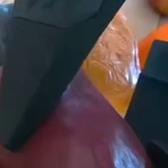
> i need the depth for pixel (36, 137)
1: 159 mm 2: 86 mm
2
> Would pixel (155, 123) be more than 310 mm from the camera in this shot?
1: Yes 2: No
2
> How long would a straight line from pixel (147, 130) to pixel (111, 4) be?
1: 95 mm 2: 66 mm 3: 135 mm 4: 46 mm
2
> the depth at pixel (22, 31)?
1: 43 mm 2: 340 mm 3: 85 mm 4: 170 mm
3
> How far does pixel (111, 4) lie from the point of view of this shot?
1: 118 mm 2: 244 mm 3: 170 mm 4: 82 mm
4
> What's the camera's distance to pixel (19, 107)?
1: 304 mm 2: 85 mm 3: 45 mm 4: 161 mm
2
> Compute the norm of the vector from pixel (19, 107) to pixel (44, 114).
7 mm.
